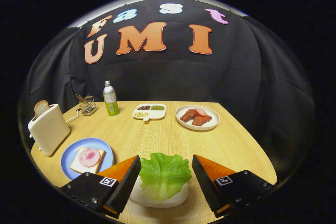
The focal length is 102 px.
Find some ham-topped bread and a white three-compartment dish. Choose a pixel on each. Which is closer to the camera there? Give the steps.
Ham-topped bread: at (88, 160), depth: about 18.8 cm
White three-compartment dish: at (149, 111), depth: about 49.0 cm
Comparison: 18.8 < 49.0
Closer: ham-topped bread
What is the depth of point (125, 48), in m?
0.517
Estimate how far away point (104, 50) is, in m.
0.521
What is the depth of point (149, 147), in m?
0.298
